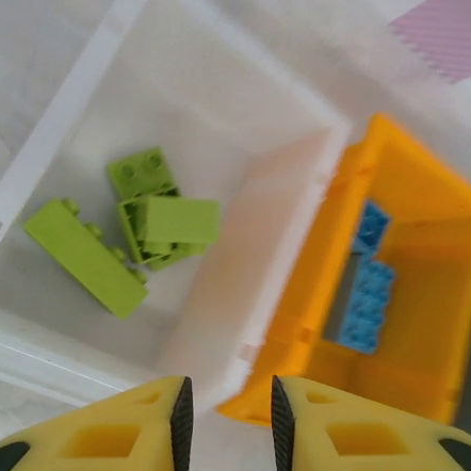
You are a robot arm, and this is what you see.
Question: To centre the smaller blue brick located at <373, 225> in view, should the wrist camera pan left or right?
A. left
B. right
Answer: B. right

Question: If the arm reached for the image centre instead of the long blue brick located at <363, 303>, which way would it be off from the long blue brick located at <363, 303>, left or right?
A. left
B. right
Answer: A. left

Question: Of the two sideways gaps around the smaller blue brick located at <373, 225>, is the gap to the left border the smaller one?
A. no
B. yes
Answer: A. no

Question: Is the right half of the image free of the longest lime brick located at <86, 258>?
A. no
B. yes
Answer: B. yes

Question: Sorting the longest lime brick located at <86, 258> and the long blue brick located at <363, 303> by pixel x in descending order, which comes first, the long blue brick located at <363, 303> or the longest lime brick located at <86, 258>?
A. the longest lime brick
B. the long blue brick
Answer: B. the long blue brick

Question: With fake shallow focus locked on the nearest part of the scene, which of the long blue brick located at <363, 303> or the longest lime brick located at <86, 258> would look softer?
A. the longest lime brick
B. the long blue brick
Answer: B. the long blue brick

